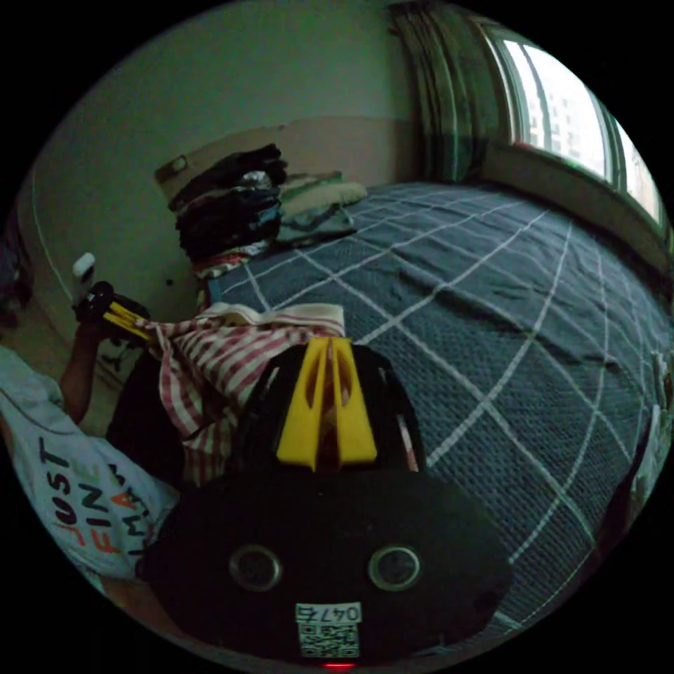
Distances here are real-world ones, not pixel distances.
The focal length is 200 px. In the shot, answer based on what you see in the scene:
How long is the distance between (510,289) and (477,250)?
21.3 cm

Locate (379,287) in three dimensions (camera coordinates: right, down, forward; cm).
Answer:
(11.2, -14.3, 49.9)

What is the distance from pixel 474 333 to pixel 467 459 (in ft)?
0.828

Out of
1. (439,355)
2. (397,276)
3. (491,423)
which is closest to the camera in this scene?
(491,423)

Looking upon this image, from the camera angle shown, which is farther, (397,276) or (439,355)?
(397,276)

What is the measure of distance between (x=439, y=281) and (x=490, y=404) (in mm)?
339

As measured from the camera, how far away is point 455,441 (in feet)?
0.817

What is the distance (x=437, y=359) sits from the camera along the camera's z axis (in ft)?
1.125

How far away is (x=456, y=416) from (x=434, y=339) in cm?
16.0

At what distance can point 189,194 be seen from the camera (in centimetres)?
57.5

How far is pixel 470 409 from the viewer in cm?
27.2

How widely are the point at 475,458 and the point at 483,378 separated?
143mm

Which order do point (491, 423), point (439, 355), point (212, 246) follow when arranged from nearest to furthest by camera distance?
point (491, 423) < point (439, 355) < point (212, 246)

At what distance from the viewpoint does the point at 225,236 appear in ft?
2.332

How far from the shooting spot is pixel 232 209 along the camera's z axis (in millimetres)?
634

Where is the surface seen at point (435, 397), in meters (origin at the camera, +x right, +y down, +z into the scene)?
(0.166, 0.092, 0.301)

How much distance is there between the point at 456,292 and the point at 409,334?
0.192 metres

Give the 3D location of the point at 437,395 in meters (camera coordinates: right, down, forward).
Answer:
(0.170, 0.090, 0.301)

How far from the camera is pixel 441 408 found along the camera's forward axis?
286 mm

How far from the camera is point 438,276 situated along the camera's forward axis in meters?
0.485

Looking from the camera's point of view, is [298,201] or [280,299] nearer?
[280,299]

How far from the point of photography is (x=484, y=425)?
250 mm
